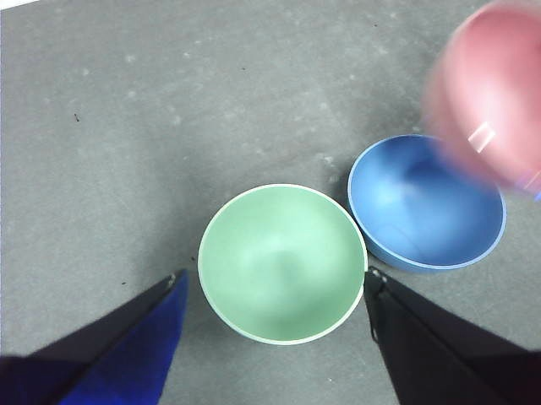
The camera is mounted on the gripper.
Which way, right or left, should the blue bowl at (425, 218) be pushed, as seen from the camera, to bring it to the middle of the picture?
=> left
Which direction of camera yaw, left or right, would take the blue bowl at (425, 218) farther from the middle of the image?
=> left
